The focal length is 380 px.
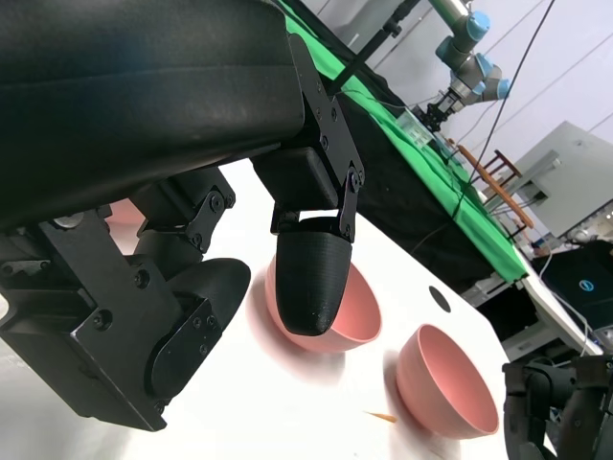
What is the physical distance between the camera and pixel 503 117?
1.98 metres

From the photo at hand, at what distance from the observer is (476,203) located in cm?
128.9

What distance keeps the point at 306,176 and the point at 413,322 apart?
0.46 metres

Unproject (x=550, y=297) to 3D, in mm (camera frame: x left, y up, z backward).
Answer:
(-849, -241, -1340)

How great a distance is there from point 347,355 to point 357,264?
7.13 inches

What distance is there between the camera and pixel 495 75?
4.605 feet

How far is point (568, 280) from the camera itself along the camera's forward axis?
1495 mm

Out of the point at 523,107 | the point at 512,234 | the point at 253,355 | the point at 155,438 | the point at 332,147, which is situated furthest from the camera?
the point at 523,107

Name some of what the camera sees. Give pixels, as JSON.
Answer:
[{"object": "green cloth", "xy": [422, 154]}]

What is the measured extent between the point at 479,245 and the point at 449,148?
598 mm

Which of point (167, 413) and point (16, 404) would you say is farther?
point (167, 413)

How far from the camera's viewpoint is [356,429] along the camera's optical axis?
0.31m

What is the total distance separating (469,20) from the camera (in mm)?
1173

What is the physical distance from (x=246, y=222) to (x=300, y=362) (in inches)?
6.30

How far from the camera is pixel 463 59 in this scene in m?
1.26

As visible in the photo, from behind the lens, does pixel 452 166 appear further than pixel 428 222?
Yes

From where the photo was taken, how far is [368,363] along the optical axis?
15.30 inches

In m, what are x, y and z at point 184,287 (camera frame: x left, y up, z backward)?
(0.036, -0.017, -0.108)
